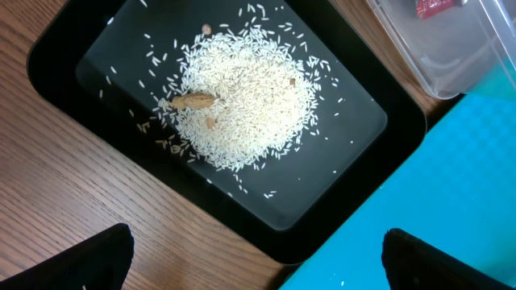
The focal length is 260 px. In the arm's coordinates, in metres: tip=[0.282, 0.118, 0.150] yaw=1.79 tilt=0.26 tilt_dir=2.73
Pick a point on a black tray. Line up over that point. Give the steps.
Black tray: pixel (278, 225)
Where the gripper would land: (231, 142)
Gap right in the image ≈ 0.048 m
Gap up in the image ≈ -0.093 m
Image right, in the arm's axes = (cos(yaw), sin(yaw)) = (cos(1.79), sin(1.79)) = (-0.217, 0.976)
Image up, in the arm's axes = (-sin(yaw), cos(yaw)) = (-0.976, -0.217)
Move = gap right × image right + gap up × image up = 0.048 × (-0.217, 0.976) + (-0.093) × (-0.976, -0.217) = (0.080, 0.067) m
Target = tip + move = (0.282, 0.118) + (0.080, 0.067) = (0.362, 0.185) m
Length of the move = √(0.080² + 0.067²) = 0.104 m
Lined up already (within 0.02 m)? 0.104 ≥ 0.02, so no
